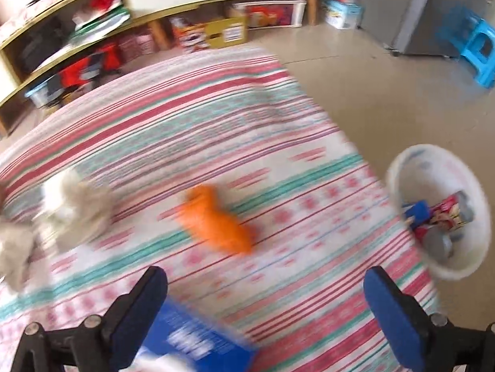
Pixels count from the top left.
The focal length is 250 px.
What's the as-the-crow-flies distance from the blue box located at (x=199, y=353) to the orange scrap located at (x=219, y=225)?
The real-world distance between the blue box located at (x=199, y=353) and the orange scrap located at (x=219, y=225) is approximately 3.9 in.
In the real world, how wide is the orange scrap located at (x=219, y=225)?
Side to side, the width of the orange scrap located at (x=219, y=225) is about 1.4 in.
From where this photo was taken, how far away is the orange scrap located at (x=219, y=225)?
As far as I can tell, the orange scrap located at (x=219, y=225) is 7.3 in from the camera.
